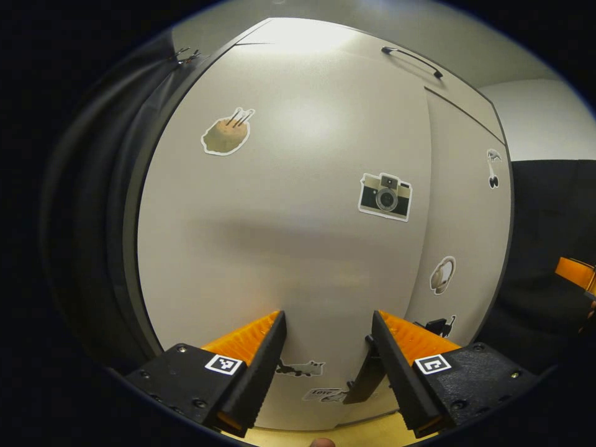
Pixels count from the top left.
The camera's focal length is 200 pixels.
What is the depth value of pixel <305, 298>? Looks like 14 cm.
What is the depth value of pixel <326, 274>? Looks like 14 cm.
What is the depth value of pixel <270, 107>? Looks like 13 cm.
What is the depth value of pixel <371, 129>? Looks like 14 cm.
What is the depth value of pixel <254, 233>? Looks like 14 cm.
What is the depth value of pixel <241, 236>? Looks like 14 cm.
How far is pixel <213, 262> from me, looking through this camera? It's 13 cm away.
